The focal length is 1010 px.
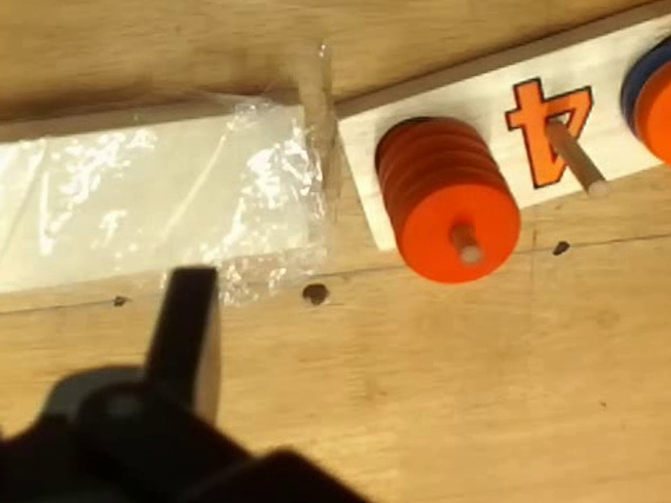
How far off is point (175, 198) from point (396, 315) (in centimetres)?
10.9

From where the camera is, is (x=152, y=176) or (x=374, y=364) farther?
(x=374, y=364)

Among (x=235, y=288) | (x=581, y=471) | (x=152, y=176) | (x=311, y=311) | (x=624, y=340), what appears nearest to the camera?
(x=152, y=176)

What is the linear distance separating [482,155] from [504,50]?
4.0cm

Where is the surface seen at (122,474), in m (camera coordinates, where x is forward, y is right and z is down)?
(0.107, -0.022, 0.023)

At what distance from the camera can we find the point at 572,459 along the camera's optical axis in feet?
1.412

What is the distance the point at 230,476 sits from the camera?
0.098 metres

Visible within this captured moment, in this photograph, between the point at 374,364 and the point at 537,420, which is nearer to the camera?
the point at 374,364

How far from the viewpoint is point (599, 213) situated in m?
0.366

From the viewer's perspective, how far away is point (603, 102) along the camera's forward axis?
324 millimetres

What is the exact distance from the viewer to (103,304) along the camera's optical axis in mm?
356

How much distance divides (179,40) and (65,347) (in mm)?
125

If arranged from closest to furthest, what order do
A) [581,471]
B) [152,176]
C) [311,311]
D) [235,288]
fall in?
[152,176] → [235,288] → [311,311] → [581,471]

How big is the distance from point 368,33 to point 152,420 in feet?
0.722

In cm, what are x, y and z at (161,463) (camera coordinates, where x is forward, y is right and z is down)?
(10.6, -1.8, 2.2)

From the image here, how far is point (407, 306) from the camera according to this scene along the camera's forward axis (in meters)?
0.376

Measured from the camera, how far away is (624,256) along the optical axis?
37.7 centimetres

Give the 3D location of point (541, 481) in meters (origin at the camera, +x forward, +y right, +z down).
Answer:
(0.435, 0.085, 0.095)

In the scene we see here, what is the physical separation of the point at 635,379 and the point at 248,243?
0.597ft

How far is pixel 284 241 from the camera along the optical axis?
0.316 m

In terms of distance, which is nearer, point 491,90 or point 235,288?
point 491,90

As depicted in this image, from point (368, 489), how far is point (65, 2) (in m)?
0.235

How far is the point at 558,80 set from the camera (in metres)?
0.317
